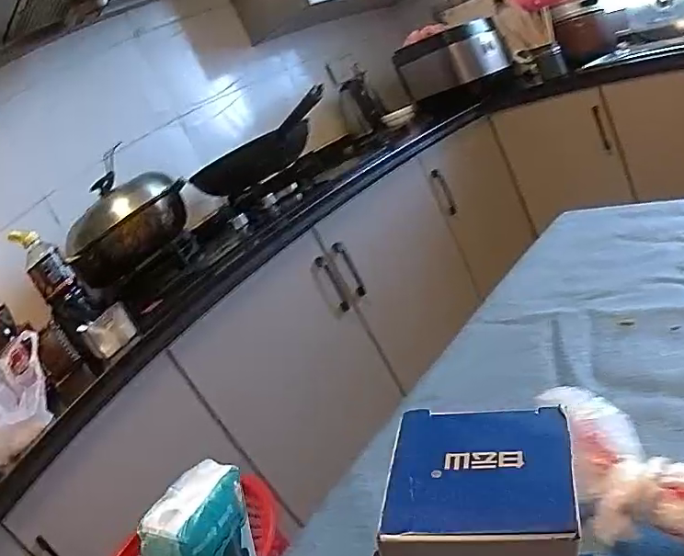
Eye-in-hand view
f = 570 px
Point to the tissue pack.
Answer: (200, 530)
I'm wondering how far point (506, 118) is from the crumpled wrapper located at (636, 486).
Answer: Roughly 1.518 metres
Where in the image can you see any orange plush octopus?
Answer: Orange plush octopus not visible
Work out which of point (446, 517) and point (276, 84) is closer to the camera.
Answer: Point (446, 517)
